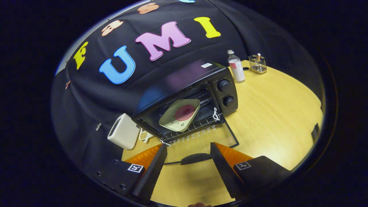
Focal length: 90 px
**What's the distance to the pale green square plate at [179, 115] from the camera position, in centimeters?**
Its depth is about 32.3 cm.

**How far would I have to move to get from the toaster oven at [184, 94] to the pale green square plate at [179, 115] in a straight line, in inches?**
Just about 4.4 in.

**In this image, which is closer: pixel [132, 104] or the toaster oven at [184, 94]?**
It looks like the toaster oven at [184, 94] is nearer.

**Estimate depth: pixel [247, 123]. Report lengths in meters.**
0.272 m.

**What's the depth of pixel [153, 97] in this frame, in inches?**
I'd estimate 11.1 in.

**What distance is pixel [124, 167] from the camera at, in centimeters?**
I'd say 5.6 cm.

